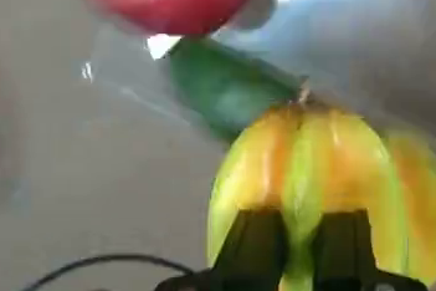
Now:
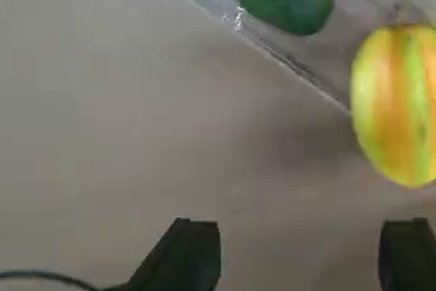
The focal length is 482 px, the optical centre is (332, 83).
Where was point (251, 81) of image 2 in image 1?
hidden
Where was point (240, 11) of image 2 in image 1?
hidden
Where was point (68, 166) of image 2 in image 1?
[110, 284]
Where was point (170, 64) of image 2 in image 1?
[180, 183]
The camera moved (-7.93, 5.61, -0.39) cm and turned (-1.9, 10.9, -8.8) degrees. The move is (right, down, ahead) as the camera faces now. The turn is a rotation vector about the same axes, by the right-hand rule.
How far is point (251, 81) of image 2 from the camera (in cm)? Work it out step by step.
In image 1: hidden, so can't triangulate
Estimated depth ≈ 36.0 cm
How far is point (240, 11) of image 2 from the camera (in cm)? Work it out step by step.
In image 1: hidden, so can't triangulate
Estimated depth ≈ 34.9 cm
